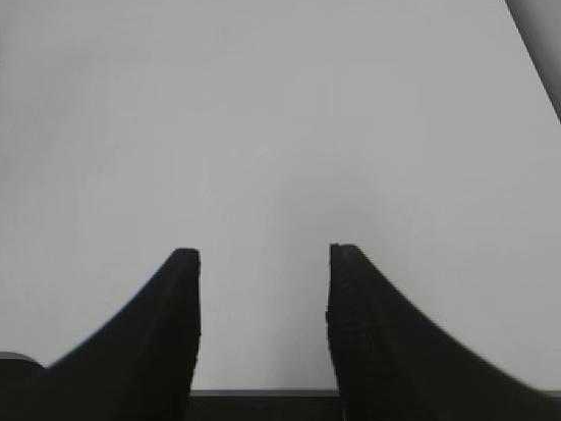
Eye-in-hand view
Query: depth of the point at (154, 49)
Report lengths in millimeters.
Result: ~508 mm
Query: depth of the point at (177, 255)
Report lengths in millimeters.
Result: ~112 mm
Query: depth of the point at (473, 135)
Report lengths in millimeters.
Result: ~455 mm
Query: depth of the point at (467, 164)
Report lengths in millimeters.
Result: ~437 mm
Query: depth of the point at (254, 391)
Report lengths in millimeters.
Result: ~339 mm
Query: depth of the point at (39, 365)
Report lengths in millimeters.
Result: ~345 mm
